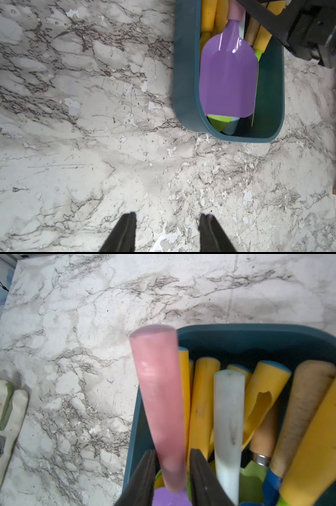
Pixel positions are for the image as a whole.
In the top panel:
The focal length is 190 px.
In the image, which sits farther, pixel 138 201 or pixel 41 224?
pixel 138 201

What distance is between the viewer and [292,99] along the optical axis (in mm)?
414

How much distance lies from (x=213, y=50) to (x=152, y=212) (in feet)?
0.612

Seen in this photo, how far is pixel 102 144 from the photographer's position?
203 mm

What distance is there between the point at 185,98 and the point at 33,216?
0.575 ft

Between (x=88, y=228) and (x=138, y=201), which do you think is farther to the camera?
(x=138, y=201)

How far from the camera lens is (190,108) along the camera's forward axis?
201 millimetres

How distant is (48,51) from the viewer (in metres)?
0.179

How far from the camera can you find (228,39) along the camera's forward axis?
0.201m

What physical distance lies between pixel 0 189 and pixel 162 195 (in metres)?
0.157

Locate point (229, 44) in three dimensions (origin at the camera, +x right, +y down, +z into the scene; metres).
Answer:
(0.067, -0.082, 0.203)

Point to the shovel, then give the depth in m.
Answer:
(228,79), 0.210 m

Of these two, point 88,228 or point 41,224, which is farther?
point 88,228

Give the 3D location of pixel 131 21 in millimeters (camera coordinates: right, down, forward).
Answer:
(-43, -117, 223)

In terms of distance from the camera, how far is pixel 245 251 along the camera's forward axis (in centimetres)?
31.6

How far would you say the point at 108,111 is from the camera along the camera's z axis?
0.207m

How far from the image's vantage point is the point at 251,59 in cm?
20.8

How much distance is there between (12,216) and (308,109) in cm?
55.1
